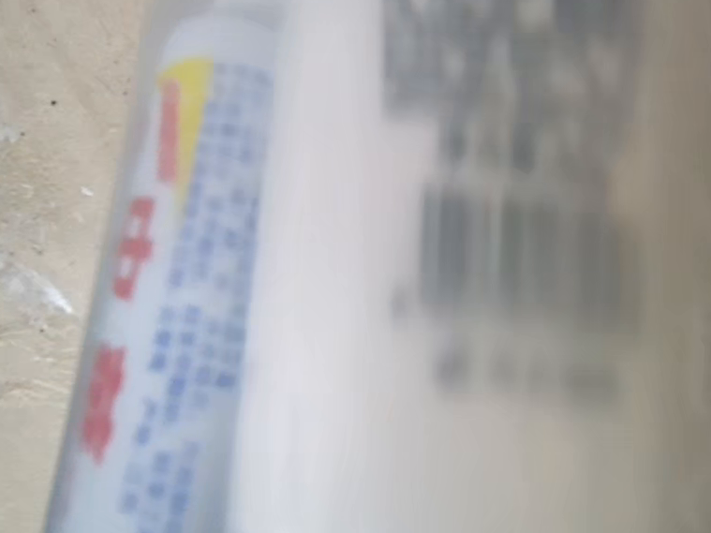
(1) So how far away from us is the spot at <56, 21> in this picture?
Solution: Roughly 15.4 centimetres from the viewpoint.
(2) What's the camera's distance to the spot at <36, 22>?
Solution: 15.5 centimetres or so.
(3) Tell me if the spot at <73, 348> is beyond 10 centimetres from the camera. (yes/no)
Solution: yes
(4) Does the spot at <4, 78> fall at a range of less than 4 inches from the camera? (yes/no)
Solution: no
